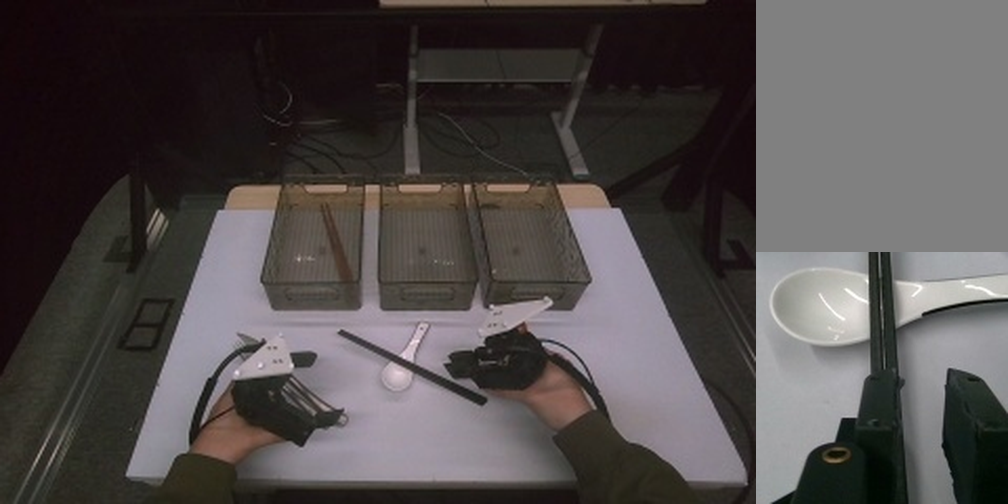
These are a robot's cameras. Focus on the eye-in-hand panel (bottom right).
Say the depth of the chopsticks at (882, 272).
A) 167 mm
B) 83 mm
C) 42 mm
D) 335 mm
A
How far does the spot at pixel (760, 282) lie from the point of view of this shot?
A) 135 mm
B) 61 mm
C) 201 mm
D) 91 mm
C
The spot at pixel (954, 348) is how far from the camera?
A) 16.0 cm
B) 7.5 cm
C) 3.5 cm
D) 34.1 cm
A
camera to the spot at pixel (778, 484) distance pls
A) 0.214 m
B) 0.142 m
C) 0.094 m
B
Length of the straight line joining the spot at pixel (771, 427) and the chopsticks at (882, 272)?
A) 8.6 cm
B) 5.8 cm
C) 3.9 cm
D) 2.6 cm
A
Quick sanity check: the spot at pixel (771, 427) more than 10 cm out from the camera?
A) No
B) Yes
B
